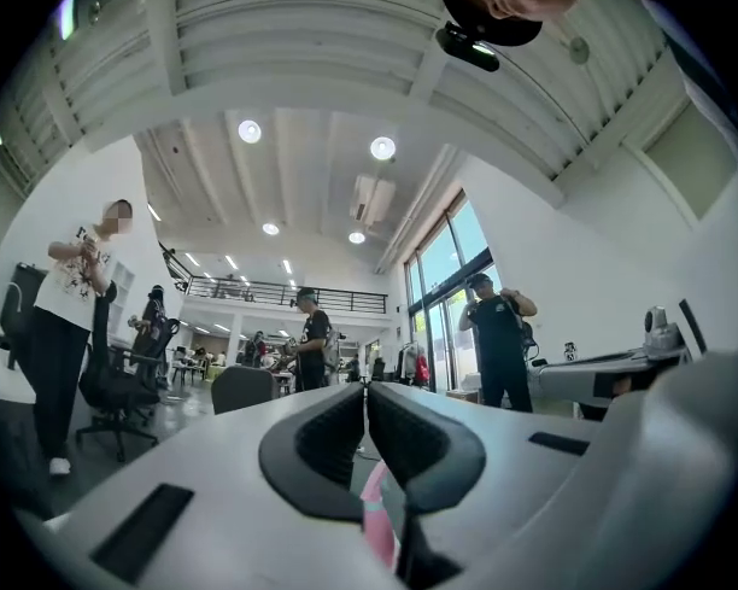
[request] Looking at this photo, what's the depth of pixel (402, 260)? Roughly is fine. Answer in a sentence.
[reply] The camera is separated from pixel (402, 260) by 6.3 m.
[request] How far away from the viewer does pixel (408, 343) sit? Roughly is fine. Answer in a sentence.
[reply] Seen from the camera, pixel (408, 343) lies at a depth of 5.3 m.
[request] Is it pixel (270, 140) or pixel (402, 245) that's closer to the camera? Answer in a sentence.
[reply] Between pixel (270, 140) and pixel (402, 245), the one that comes first in depth is pixel (270, 140).
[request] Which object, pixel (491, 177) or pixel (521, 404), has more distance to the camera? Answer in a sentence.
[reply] Ranking pixel (491, 177) and pixel (521, 404) by depth, the farther comes out as pixel (491, 177).
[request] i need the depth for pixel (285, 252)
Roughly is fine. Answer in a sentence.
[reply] Measured from the camera, pixel (285, 252) is 6.5 m away.
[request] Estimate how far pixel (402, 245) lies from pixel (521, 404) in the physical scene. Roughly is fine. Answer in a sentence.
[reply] Pixel (402, 245) lies at a distance from pixel (521, 404) of about 5.5 m.
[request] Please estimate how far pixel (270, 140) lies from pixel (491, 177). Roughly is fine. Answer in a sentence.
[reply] A straight line from pixel (270, 140) to pixel (491, 177) would be 5.4 m long.
